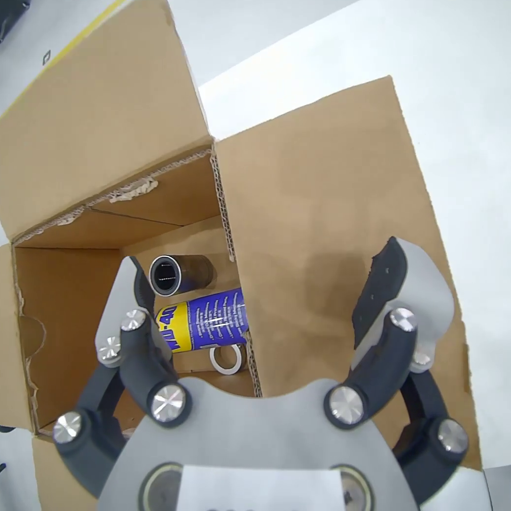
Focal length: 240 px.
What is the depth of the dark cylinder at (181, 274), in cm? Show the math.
True size ≈ 4.7 cm
Edges: (181, 255), (182, 293)
Apparent size = √((182 − 181)² + (293 − 255)²) = 38 px
Distance from the camera = focal length × true size ÷ apparent size = 240 × 4.7 ÷ 38 = 29.7 cm
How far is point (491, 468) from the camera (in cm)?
22.6
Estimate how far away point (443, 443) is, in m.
0.057
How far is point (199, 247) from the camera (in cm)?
35.7
